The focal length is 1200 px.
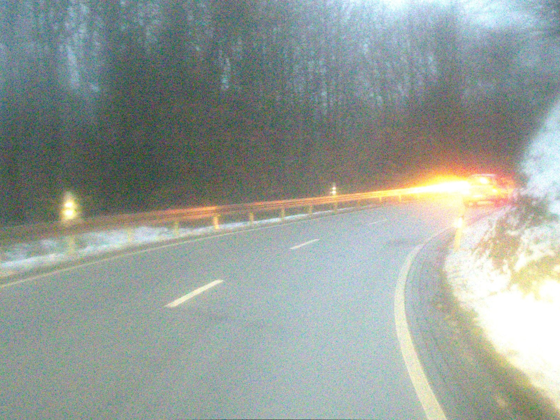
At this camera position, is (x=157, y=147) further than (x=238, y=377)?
Yes

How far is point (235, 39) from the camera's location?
45.2 meters

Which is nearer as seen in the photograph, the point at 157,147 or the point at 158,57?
the point at 158,57

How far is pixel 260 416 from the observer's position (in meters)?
8.18

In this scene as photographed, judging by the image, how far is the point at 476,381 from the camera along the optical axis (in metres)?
9.79

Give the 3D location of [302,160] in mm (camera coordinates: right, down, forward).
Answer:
(1216, -2690, 65916)

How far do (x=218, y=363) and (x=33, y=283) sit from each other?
843 centimetres

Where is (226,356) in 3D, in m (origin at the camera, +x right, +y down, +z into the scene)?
(-0.49, 1.34, 11.07)

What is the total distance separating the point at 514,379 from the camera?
31.2 feet

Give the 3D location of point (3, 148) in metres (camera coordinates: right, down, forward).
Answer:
(-7.72, -1.70, 33.42)

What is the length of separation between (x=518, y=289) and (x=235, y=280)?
5710 millimetres

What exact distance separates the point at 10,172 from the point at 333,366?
24.8 meters

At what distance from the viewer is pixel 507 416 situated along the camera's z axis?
8.32 meters

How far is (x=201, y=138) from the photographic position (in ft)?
162

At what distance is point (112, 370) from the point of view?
9.84 m

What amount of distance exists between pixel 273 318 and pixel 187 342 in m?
2.51

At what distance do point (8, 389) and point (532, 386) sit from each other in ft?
12.6

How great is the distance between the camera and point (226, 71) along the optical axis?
50.7m

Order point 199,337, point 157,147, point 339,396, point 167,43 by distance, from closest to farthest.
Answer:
point 339,396
point 199,337
point 167,43
point 157,147

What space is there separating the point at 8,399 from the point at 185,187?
37.0m

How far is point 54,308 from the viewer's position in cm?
1440

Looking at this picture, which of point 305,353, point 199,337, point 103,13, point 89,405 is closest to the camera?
point 89,405

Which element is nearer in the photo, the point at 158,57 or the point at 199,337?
the point at 199,337
